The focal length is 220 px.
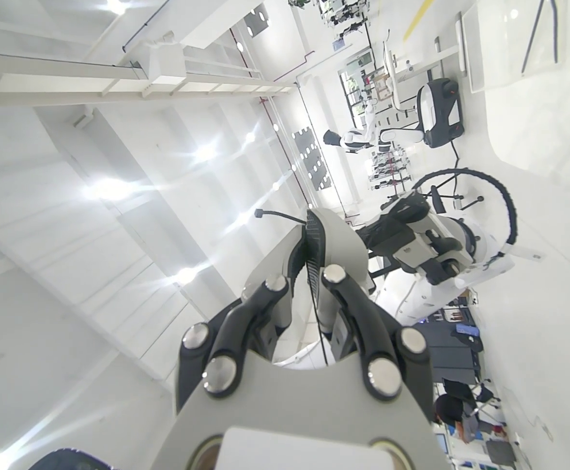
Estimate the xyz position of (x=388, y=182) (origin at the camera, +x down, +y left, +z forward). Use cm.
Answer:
(-132.7, -257.8, 505.3)

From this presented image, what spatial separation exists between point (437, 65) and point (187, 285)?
5.472m

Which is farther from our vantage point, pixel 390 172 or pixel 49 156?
pixel 390 172

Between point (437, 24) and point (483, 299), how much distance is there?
129.80 inches

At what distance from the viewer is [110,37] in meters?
3.567

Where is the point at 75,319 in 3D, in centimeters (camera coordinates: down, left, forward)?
(132.7, 331.2, 388.7)

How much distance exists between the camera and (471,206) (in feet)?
7.614

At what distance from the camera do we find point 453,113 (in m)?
1.944

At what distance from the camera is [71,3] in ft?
10.678

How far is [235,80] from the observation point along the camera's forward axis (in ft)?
17.730

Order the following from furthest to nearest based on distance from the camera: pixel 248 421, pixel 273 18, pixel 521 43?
pixel 273 18
pixel 521 43
pixel 248 421

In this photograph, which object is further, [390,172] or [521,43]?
[390,172]

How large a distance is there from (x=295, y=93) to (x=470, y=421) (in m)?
8.940

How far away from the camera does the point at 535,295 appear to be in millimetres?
1522

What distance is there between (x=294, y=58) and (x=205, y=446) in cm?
809.3

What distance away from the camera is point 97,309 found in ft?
13.052

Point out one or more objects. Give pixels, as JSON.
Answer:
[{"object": "zip tie", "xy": [278, 214]}]

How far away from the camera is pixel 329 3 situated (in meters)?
4.991
